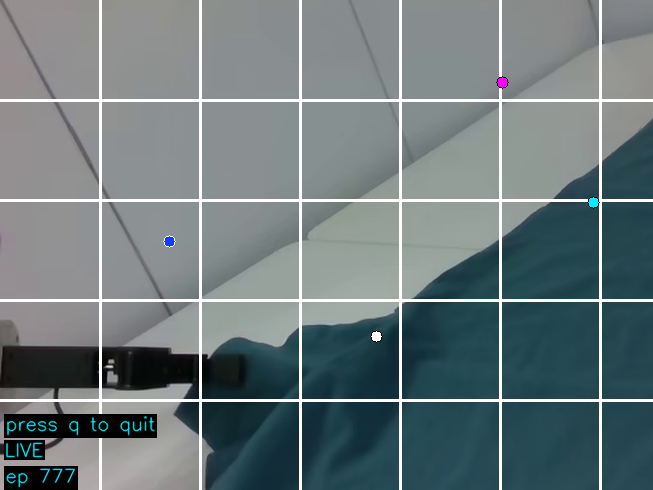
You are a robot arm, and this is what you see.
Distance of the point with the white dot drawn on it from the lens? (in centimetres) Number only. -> 54.1
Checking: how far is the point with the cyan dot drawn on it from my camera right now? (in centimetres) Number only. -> 62.3
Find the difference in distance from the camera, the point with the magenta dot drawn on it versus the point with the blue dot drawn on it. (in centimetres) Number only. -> 20.7
